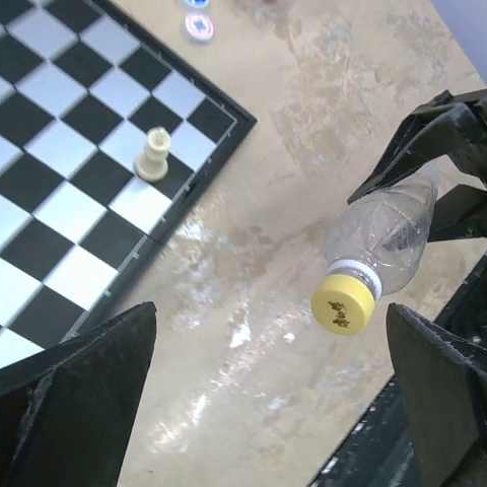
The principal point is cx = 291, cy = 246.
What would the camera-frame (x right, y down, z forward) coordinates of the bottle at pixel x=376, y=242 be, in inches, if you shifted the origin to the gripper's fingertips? 2.1, -1.0, 2.6
